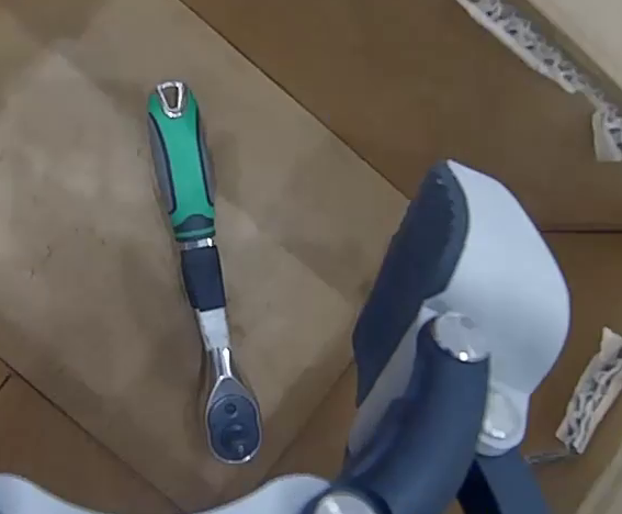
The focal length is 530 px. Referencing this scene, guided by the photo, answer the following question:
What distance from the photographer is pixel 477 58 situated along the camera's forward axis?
0.666 ft

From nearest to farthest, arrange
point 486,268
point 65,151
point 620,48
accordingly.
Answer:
point 486,268 → point 620,48 → point 65,151

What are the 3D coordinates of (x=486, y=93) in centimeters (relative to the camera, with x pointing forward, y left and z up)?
(21.7, -6.7, 6.1)

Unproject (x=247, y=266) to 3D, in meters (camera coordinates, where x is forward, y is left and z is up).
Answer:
(0.305, 0.036, -0.009)

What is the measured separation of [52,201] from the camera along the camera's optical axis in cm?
26.5

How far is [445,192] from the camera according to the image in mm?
95

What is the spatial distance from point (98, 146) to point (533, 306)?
24.1cm

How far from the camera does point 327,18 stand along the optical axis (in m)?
0.230

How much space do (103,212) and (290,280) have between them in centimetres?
11.1

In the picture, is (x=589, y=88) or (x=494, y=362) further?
(x=589, y=88)

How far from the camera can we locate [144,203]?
283 mm

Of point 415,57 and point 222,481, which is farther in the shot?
point 222,481

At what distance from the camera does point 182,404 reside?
11.72 inches

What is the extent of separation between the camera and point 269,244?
1.013 feet

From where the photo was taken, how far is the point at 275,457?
0.318 m

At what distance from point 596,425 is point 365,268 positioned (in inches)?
5.81

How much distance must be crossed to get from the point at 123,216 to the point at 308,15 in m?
0.143

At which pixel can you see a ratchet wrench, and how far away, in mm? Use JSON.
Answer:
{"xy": [195, 249], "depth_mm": 275}
